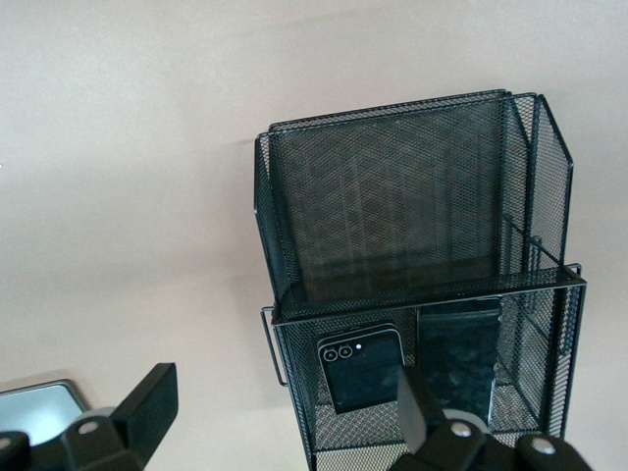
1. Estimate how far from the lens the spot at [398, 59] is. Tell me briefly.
36.6 centimetres, roughly.
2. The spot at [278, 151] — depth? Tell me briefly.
It's 40.0 centimetres away.
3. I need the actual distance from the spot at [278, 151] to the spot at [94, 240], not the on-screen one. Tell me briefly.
It's about 24.6 centimetres.
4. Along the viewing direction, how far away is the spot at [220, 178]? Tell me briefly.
Looks like 41.5 centimetres.
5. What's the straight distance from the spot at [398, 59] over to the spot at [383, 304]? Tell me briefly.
I get 23.7 centimetres.
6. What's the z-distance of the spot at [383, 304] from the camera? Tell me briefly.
29.7 centimetres.
